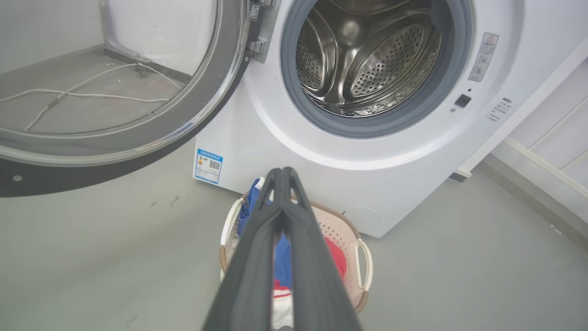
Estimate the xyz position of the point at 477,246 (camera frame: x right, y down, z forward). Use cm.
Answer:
(75.0, 35.1, 87.7)

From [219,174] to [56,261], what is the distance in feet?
1.245

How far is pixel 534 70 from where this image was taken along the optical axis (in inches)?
14.60

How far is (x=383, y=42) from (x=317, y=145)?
0.470 meters

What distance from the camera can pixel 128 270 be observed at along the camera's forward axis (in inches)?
18.23

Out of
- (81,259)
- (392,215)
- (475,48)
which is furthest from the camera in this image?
(392,215)

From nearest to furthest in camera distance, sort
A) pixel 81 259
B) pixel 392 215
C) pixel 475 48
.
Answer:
pixel 475 48
pixel 81 259
pixel 392 215

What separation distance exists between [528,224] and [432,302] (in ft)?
3.304

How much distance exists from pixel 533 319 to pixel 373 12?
1.139 metres

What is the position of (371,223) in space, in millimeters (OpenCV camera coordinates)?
(239, 192, 675)

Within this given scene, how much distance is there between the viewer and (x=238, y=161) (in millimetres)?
590

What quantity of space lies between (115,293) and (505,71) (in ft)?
2.781

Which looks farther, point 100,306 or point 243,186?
point 243,186

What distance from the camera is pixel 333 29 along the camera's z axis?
0.722 meters

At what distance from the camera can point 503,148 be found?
152.9 cm

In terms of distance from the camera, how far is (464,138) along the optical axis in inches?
18.32

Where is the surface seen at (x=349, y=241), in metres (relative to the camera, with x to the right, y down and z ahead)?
(0.140, 0.199, 0.548)

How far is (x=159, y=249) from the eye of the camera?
1.681 ft

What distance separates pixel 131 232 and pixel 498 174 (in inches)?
79.34

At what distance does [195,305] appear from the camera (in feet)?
1.490

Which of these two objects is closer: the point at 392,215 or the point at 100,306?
the point at 100,306

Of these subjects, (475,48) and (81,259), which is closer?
(475,48)

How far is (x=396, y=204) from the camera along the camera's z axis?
2.006ft
